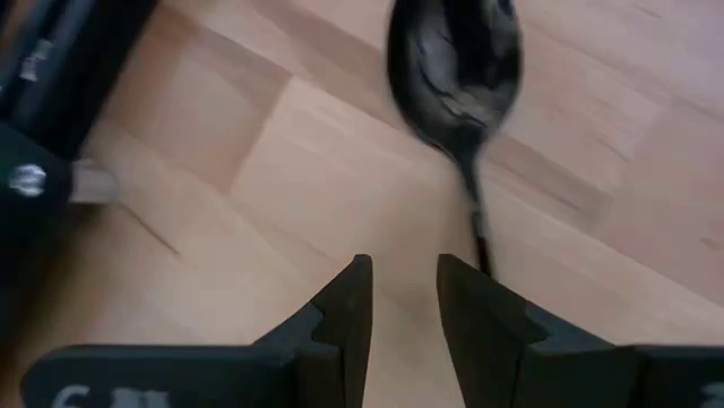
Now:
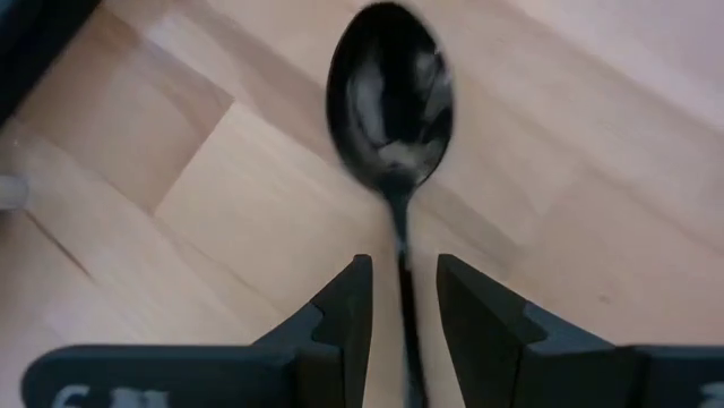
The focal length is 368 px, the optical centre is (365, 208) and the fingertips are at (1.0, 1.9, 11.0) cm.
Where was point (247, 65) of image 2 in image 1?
[301, 39]
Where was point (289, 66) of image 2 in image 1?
[343, 34]
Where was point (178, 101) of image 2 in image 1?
[238, 83]
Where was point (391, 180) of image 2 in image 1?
[459, 137]
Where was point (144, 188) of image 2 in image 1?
[217, 170]
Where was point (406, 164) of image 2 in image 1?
[474, 117]
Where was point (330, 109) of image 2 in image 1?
[390, 68]
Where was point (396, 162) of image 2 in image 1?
[463, 116]
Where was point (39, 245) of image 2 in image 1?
[133, 231]
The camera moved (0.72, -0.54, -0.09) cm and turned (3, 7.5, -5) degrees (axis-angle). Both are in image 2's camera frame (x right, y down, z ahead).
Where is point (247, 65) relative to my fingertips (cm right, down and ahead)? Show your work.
Match in image 1: (301, 39)
Lens distortion: small
With the camera's turn undone = (301, 39) rotated by (-3, -7.5, 5) degrees = (267, 50)
Shift in x = 267 - 247 = 20 px
Pixels from centre = 267 - 365 = -98 px
Depth = (focal length * move right - pixels from centre * move ahead) / shift = (368 * 0.72 - (-98) * (-0.09)) / 20 = (264.96 - 8.82) / 20 = 256.14 / 20 = 12.8 cm
Right of the camera = (x - centre x) * depth / focal length = (247 - 365) * 12.8 / 368 = -4.1 cm
Down from the camera = (y - centre y) * depth / focal length = (65 - 208) * 12.8 / 368 = -5.0 cm
Offset = (right, down, depth) - fingertips = (-4.1, -5.0, 12.8) - (1.0, 1.9, 11.0) = (-5.1, -6.9, 1.8) cm
Would the fingertips close on that exact spot? no
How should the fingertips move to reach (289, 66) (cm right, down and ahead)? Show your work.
Match in image 1: (343, 34)
Lens distortion: small
With the camera's turn undone = (343, 34) rotated by (-3, -7.5, 5) degrees = (310, 52)
Shift in x = 310 - 289 = 21 px
Pixels from centre = 310 - 365 = -55 px
Depth = (focal length * move right - pixels from centre * move ahead) / shift = (368 * 0.72 - (-55) * (-0.09)) / 21 = (264.96 - 4.95) / 21 = 260.01 / 21 = 12.4 cm
Right of the camera = (x - centre x) * depth / focal length = (289 - 365) * 12.4 / 368 = -2.6 cm
Down from the camera = (y - centre y) * depth / focal length = (66 - 208) * 12.4 / 368 = -4.8 cm
Offset = (right, down, depth) - fingertips = (-2.6, -4.8, 12.4) - (1.0, 1.9, 11.0) = (-3.6, -6.7, 1.4) cm
Would the fingertips close on that exact spot? no
